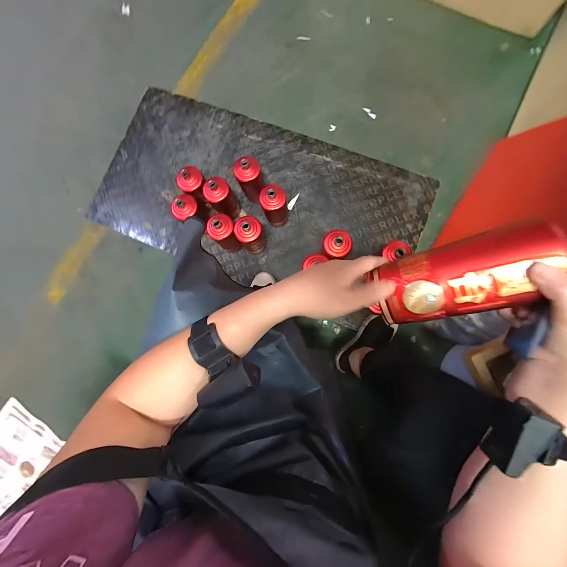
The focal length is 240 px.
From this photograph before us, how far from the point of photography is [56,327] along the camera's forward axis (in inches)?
41.66

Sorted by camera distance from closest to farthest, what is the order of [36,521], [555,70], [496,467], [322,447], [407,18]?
1. [36,521]
2. [496,467]
3. [322,447]
4. [555,70]
5. [407,18]

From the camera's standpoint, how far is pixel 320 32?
1.103 metres

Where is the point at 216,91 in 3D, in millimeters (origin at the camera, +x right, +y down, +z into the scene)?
(-308, -878, 1110)

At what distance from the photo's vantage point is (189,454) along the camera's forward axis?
1.039 feet

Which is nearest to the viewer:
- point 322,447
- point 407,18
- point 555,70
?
point 322,447

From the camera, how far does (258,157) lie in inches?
36.10

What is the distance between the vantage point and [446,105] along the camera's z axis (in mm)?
993

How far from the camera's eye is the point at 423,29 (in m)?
1.018

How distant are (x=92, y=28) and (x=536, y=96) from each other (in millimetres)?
1961

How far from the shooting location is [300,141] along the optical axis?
0.912 meters

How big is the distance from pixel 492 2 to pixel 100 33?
1.769 metres

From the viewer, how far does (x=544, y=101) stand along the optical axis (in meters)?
0.884

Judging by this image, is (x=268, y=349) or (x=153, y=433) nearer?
(x=153, y=433)

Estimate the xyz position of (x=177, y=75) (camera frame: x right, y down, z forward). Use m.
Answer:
(-0.535, -1.054, 1.229)

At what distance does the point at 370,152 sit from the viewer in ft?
3.411

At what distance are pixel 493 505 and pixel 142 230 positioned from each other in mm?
1088

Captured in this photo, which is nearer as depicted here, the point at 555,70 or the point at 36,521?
the point at 36,521

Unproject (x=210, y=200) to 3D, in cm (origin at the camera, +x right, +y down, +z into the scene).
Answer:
(-22.4, -25.5, 75.0)

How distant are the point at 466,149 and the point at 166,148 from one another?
1.145 meters

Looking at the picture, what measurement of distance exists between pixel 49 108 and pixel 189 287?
1397mm

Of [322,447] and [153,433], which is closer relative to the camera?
[153,433]

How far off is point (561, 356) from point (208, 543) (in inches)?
13.78
